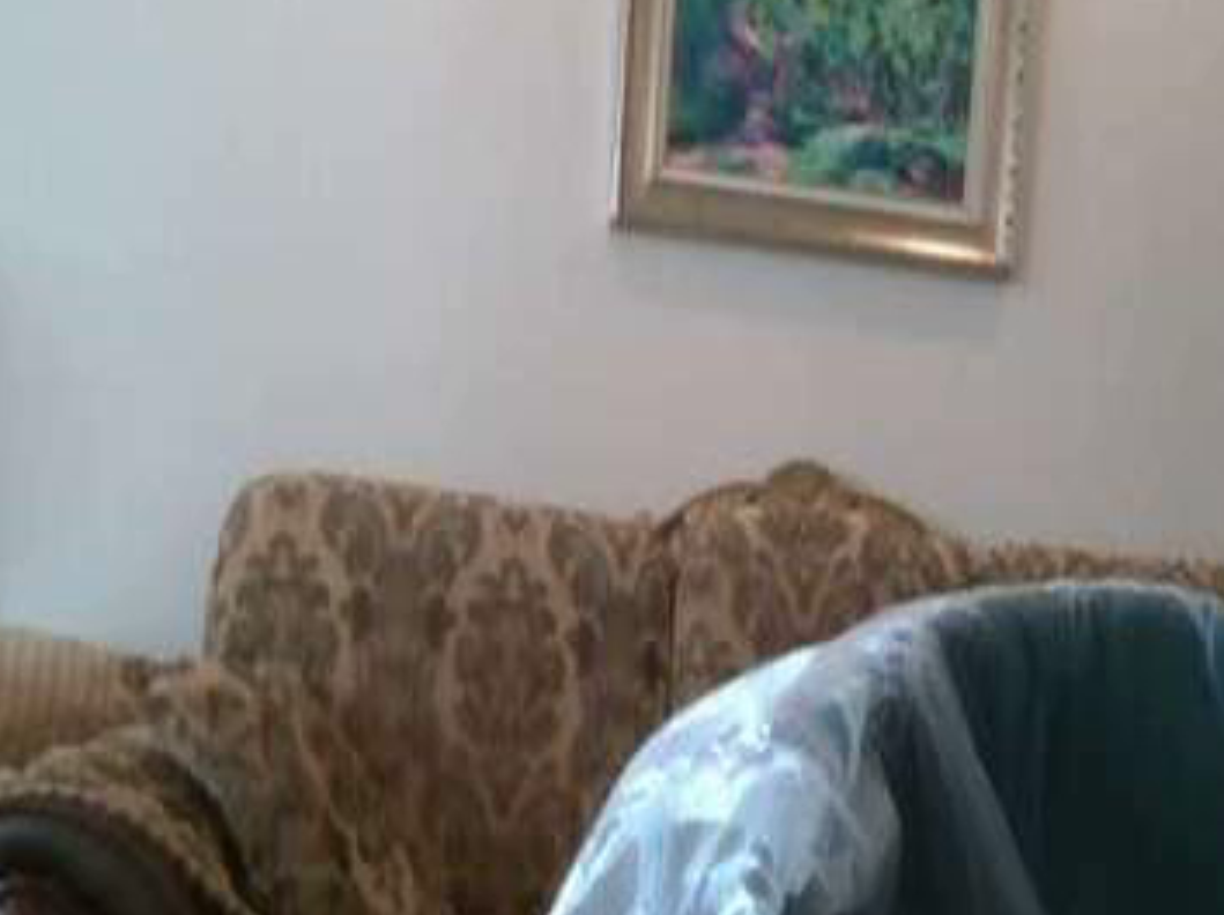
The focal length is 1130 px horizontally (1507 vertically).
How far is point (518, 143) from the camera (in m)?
2.17
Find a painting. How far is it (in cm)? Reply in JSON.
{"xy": [826, 29], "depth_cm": 221.9}
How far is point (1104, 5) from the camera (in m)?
2.30
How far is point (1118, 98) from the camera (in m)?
2.31
